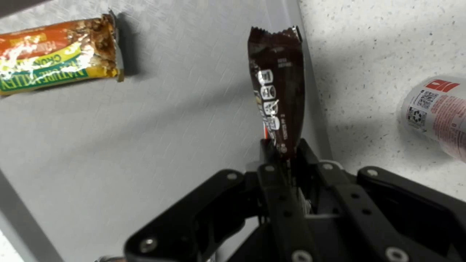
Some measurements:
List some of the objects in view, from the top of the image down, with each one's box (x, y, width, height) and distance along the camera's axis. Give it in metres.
- gray tray: [0, 0, 331, 262]; 0.241 m
- white red plastic bottle: [400, 76, 66, 86]; 0.197 m

